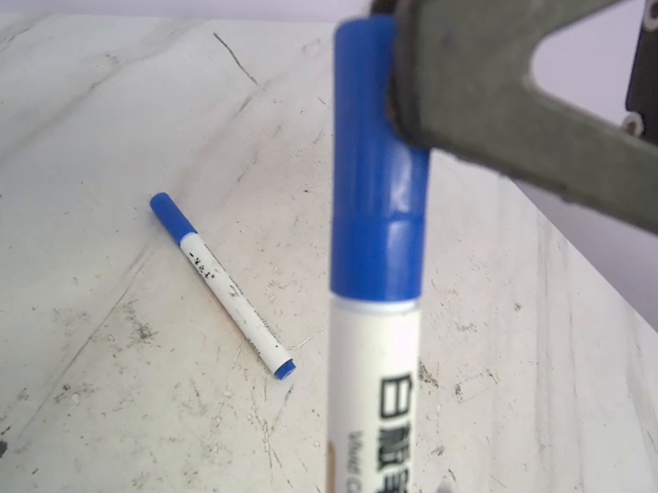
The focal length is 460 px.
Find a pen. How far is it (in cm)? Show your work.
Location: (373, 413)
Endpoints: (328, 351), (418, 353)
Span in the image = sqrt((418 - 328)**2 + (353 - 351)**2) = 90 px
Real span ~ 1.3 cm
Depth = focal length * real span / span in the image = 460 * 1.3 / 90 = 6.6 cm
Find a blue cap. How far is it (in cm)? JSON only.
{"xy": [377, 162], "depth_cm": 5.7}
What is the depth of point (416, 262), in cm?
6.1
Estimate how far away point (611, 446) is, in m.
0.392
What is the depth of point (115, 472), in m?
0.209
